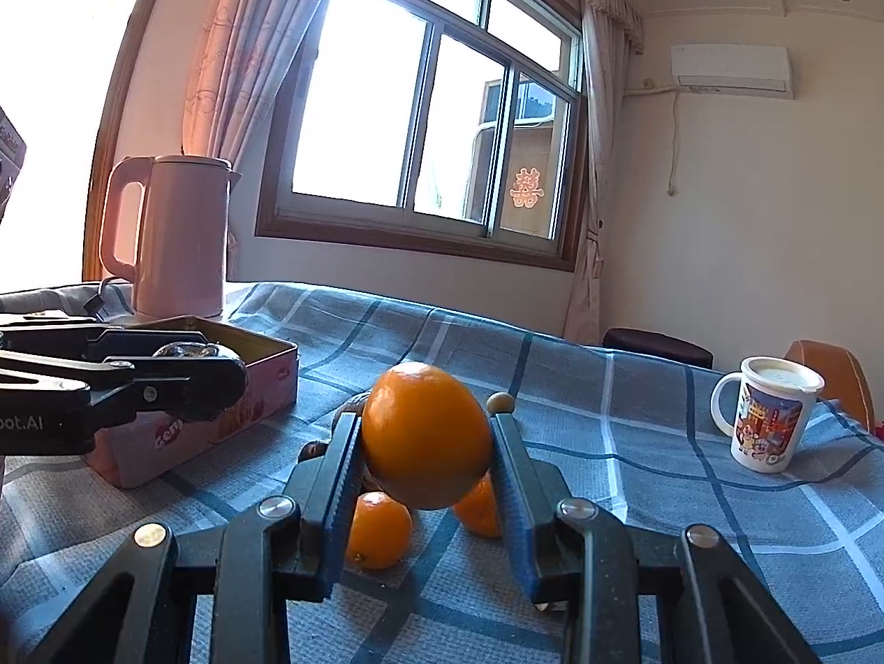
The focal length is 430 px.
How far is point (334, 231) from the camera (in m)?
1.45
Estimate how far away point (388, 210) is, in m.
1.64
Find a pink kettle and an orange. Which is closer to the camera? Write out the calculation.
Pink kettle: pixel (179, 270), depth ≈ 49.8 cm
Orange: pixel (426, 433), depth ≈ 10.0 cm
Comparison: 10.0 < 49.8
Answer: orange
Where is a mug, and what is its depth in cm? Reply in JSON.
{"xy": [780, 393], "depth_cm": 28.5}
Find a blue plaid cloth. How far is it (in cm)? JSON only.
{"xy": [435, 645], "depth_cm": 13.9}
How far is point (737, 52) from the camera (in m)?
1.63
